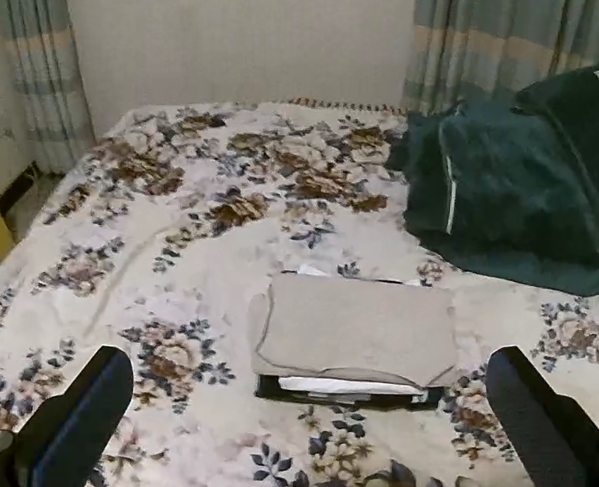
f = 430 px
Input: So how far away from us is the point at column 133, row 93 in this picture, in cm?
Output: 179.6 cm
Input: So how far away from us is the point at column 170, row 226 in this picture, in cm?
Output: 99.0 cm
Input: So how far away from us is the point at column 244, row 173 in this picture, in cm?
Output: 115.0 cm
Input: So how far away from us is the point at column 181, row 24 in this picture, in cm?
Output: 156.6 cm
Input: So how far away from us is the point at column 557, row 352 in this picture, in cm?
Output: 73.4 cm
